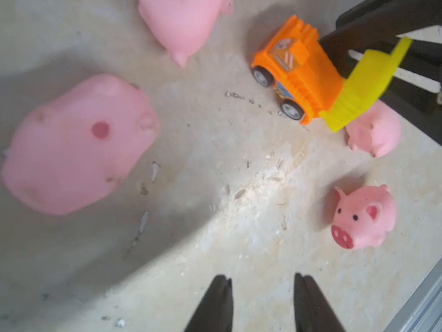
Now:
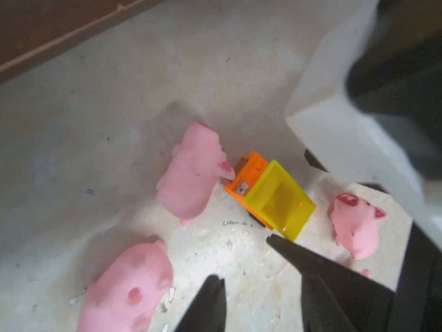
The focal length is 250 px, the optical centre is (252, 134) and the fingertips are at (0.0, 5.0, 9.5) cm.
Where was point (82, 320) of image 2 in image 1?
[15, 141]
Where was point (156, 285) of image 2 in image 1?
[135, 123]
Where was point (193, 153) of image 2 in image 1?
out of view
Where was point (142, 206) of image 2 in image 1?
[115, 39]
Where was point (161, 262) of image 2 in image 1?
[143, 102]
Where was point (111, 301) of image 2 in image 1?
[64, 122]
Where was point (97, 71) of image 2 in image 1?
out of view
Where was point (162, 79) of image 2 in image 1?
out of view
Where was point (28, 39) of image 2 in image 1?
out of view
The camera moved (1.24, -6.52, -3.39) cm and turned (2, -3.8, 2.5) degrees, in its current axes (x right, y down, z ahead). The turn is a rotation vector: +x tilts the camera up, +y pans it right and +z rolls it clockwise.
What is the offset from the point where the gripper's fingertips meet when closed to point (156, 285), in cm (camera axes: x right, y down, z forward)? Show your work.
In image 1: (135, 123)
Lens distortion: small
Corrected for the turn = (135, 123) rotated by (-2, 3.8, -2.5) degrees = (155, 137)
Disparity in y = 137 - 285 = -148 px
Pixels from centre = 137 - 134 = 3 px
Depth = (focal length * move down - pixels from centre * move ahead) / disparity = (250 * (-6.52) - 3 * (-3.39)) / (-148) = (-1630 - (-10.17)) / (-148) = -1619.83 / (-148) = 10.9 cm
Right of the camera ≈ -4.2 cm
Down from the camera ≈ 6.1 cm
Offset = (right, down, depth) - fingertips = (-4.2, 6.1, 10.9) - (0.0, 5.0, 9.5) = (-4.2, 1.1, 1.4) cm
Is that point where the fingertips would close? maybe
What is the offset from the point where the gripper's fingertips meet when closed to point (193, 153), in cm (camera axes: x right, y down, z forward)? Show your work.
In image 1: out of view, so can't triangulate
Depth ≈ 11.5 cm
Right of the camera = (x - centre x) * depth / focal length = (193 - 252) * 11.5 / 250 = -2.7 cm
Down from the camera = (y - centre y) * depth / focal length = (153 - 134) * 11.5 / 250 = 0.9 cm
Offset = (right, down, depth) - fingertips = (-2.7, 0.9, 11.5) - (0.0, 5.0, 9.5) = (-2.7, -4.1, 2.0) cm
Is that point where the fingertips would close? no
